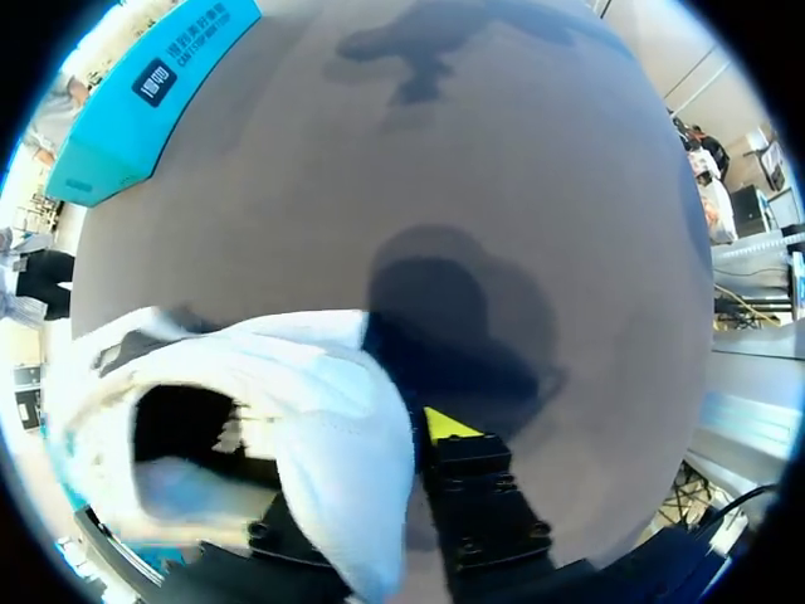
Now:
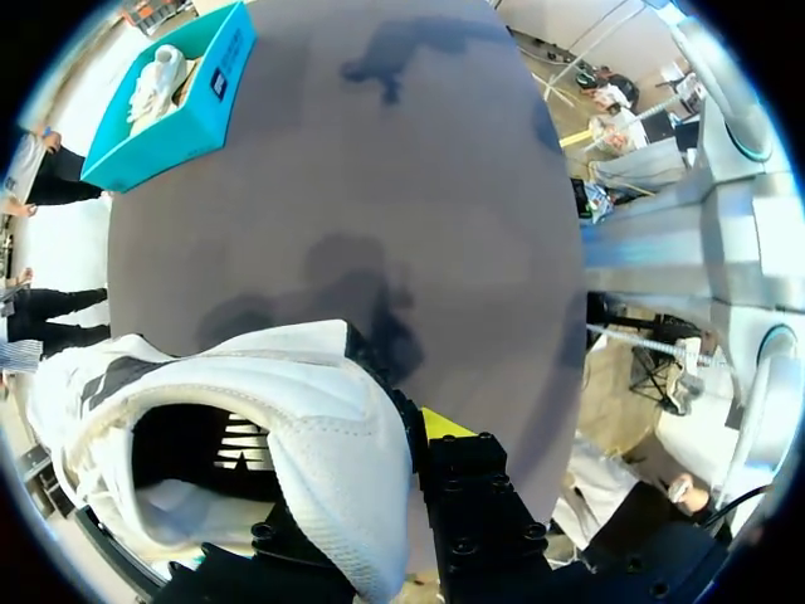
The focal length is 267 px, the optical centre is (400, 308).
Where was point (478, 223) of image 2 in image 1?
[547, 441]
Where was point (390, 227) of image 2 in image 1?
hidden
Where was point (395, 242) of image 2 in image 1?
hidden
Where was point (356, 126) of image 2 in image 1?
[322, 150]
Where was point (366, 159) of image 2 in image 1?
[318, 237]
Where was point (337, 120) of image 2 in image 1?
[292, 135]
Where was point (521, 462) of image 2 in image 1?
out of view
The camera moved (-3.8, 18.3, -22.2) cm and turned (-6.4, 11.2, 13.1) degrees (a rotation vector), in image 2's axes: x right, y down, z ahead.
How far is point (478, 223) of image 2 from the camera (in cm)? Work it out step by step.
Same point in image 1: (547, 441)
Lens distortion: too large to triangulate
Estimated depth ≈ 38.9 cm
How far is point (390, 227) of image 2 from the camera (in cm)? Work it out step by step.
Same point in image 1: hidden, so can't triangulate
Estimated depth ≈ 37.1 cm
